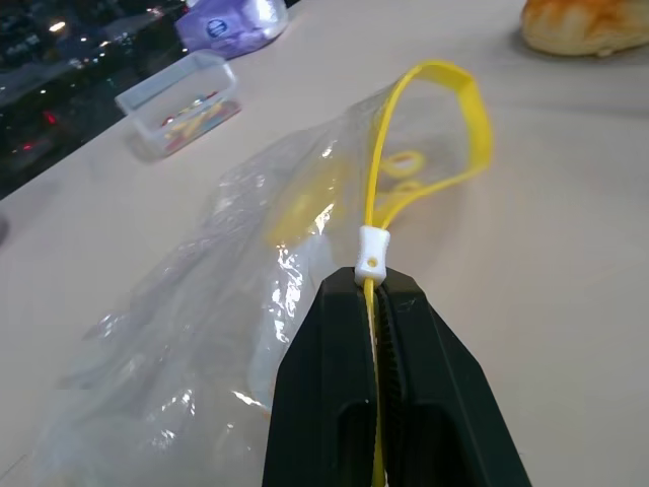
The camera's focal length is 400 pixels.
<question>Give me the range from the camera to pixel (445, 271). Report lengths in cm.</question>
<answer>15.9</answer>
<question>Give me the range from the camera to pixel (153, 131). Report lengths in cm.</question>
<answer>38.6</answer>
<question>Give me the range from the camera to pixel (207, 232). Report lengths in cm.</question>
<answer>23.1</answer>
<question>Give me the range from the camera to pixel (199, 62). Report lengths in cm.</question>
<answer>40.0</answer>
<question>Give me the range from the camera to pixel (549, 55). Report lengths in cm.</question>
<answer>24.7</answer>
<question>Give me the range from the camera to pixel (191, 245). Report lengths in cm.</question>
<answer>22.5</answer>
